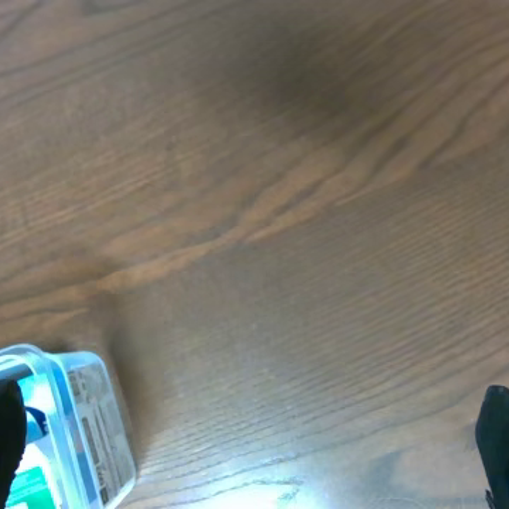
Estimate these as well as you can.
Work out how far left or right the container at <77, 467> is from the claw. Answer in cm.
left: 10.9 centimeters
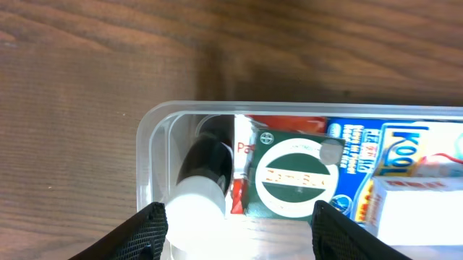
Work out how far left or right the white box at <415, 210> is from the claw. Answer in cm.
right: 15.5 centimeters
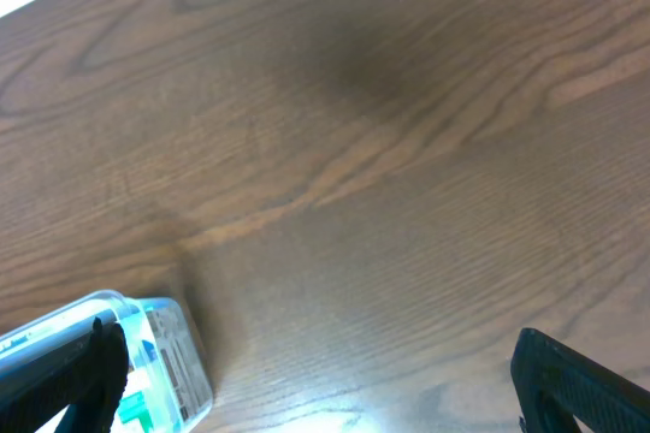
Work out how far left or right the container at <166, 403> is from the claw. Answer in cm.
left: 11.4 centimeters
